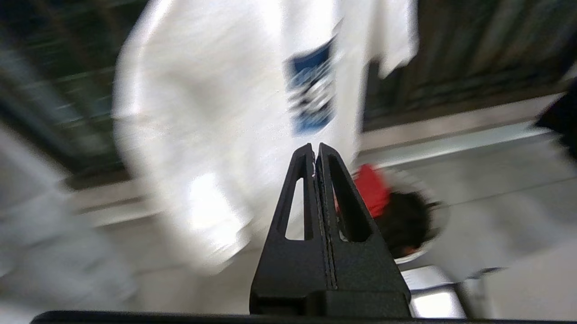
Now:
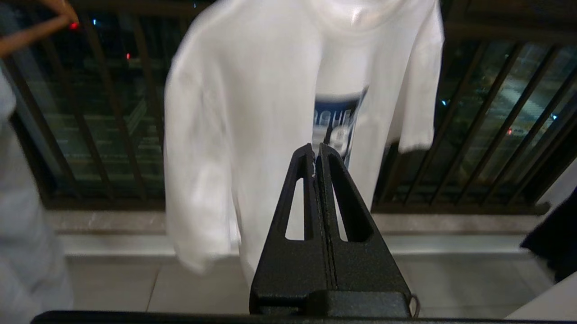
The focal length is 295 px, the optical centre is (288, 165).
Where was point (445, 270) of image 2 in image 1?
[467, 166]
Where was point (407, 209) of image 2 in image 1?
[424, 115]
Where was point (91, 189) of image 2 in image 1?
[109, 162]
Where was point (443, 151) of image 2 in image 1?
[458, 46]
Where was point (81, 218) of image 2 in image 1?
[110, 190]
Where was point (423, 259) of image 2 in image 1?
[444, 159]
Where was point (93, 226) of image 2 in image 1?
[123, 196]
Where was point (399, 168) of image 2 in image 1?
[411, 75]
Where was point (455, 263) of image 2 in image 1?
[476, 156]
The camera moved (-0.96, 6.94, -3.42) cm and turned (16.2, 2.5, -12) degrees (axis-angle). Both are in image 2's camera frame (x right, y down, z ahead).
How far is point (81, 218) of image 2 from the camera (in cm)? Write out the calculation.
Match in image 1: (110, 190)
Lens distortion: small
With the camera's turn undone = (110, 190) rotated by (-16.2, -2.5, 12) degrees = (72, 236)
Shift in y = 236 - 218 = 18 px
Pixels from centre = 236 - 165 = 71 px
Depth = (focal length · move down - pixels from centre · move ahead) / shift = (295 · 6.94 - 71 · (-3.42)) / 18 = (2047.3 - (-242.82)) / 18 = 2290.12 / 18 = 127.2 cm
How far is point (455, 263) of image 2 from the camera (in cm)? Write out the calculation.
Match in image 1: (476, 156)
Lens distortion: small
With the camera's turn undone = (476, 156) rotated by (-16.2, -2.5, 12) degrees = (456, 279)
Shift in y = 279 - 263 = 16 px
Pixels from centre = 279 - 165 = 114 px
Depth = (focal length · move down - pixels from centre · move ahead) / shift = (295 · 6.94 - 114 · (-3.42)) / 16 = (2047.3 - (-389.88)) / 16 = 2437.18 / 16 = 152.3 cm
